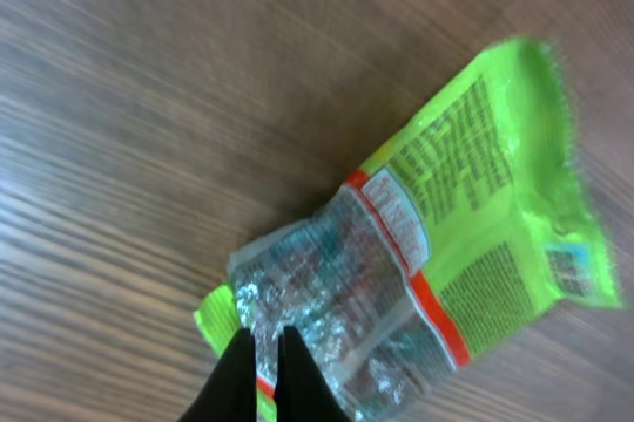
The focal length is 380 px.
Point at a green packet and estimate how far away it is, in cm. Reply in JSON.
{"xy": [453, 239], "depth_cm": 15.3}
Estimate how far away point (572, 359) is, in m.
0.244
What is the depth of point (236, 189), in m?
0.153
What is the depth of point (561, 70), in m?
0.161
